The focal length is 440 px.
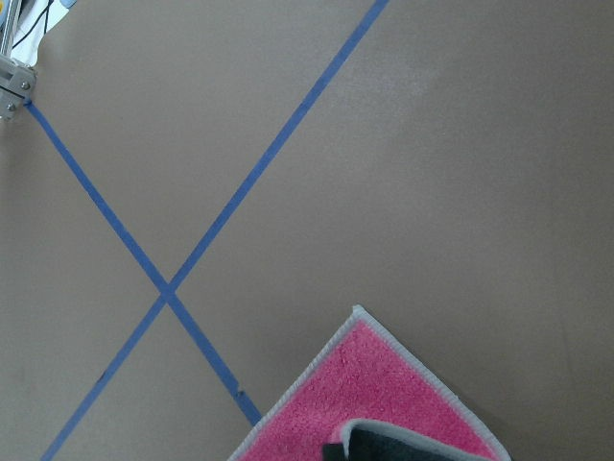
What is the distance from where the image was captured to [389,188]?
285 millimetres

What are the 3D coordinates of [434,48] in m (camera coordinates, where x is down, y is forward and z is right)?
(-0.120, 0.294, 0.084)

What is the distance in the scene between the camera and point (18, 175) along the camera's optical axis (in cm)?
51.5

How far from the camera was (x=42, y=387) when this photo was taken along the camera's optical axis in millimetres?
403

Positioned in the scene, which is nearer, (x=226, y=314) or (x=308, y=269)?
(x=308, y=269)

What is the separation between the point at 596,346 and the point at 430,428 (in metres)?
0.093

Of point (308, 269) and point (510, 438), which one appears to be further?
point (308, 269)

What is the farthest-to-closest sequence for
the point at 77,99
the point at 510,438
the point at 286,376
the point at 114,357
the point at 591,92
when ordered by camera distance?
the point at 77,99 → the point at 114,357 → the point at 286,376 → the point at 591,92 → the point at 510,438

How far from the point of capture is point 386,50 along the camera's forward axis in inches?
12.29

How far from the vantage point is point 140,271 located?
37.8 cm

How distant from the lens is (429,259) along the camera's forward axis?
0.261 meters

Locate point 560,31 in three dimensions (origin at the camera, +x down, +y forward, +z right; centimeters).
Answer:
(-11.5, 25.7, 14.8)

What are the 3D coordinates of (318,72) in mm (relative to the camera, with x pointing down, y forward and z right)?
(-119, 337, 8)

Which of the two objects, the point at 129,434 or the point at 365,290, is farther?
the point at 129,434

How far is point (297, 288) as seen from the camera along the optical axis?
0.299m

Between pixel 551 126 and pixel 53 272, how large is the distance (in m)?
0.444

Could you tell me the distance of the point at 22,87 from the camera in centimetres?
53.5

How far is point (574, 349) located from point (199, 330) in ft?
0.792

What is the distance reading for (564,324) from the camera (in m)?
0.222

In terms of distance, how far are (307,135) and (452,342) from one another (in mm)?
174

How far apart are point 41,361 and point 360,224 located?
0.334m

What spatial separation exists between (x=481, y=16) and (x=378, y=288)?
0.186 m

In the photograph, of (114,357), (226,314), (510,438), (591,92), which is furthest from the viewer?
(114,357)
